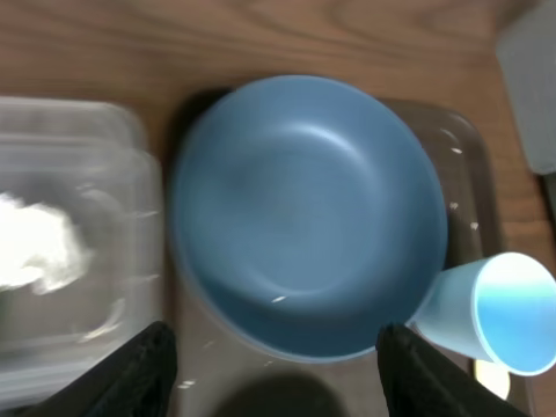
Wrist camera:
<question>In a sideways sweep starting at the far right edge of the camera view, does the gripper line up with the cup before or after its current spot?</question>
<answer>Before</answer>
<question>Suppose the image is mirrored across its horizontal midline. Is the cup then right or left of centre?</question>
<answer>Right</answer>
